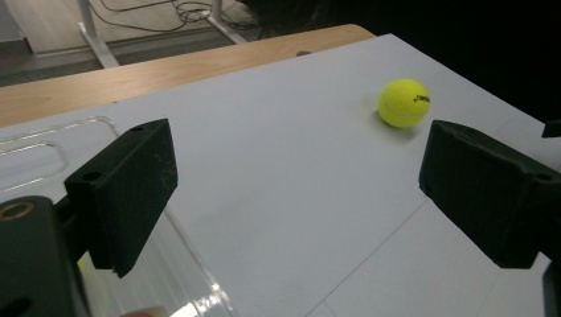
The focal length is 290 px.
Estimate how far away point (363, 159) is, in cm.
34.8
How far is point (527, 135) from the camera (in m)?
0.48
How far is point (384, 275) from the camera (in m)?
0.25
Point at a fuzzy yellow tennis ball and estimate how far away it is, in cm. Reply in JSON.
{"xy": [404, 102], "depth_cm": 36.6}
